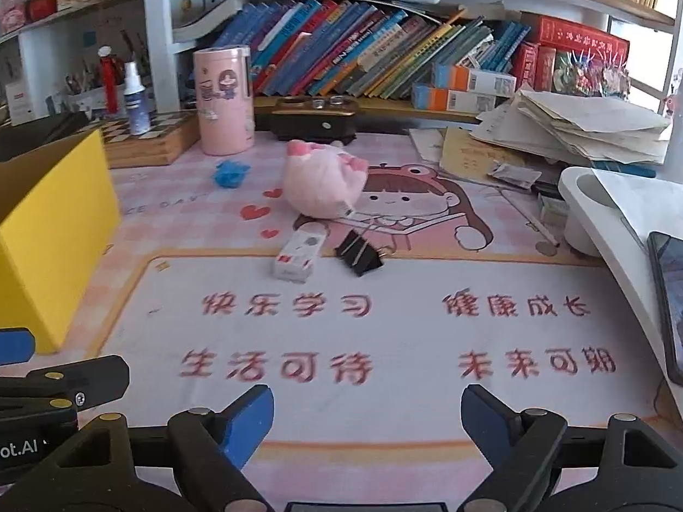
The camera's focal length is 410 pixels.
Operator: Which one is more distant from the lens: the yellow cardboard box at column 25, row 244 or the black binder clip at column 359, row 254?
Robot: The black binder clip
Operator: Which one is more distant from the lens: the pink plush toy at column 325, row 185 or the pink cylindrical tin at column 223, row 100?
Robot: The pink cylindrical tin
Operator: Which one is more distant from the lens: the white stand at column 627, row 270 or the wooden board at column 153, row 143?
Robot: The wooden board
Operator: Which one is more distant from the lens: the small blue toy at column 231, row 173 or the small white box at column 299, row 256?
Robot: The small blue toy
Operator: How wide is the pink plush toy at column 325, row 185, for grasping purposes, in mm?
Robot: About 82 millimetres
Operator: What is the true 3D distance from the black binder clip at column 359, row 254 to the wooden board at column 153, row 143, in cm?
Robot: About 39.5 centimetres
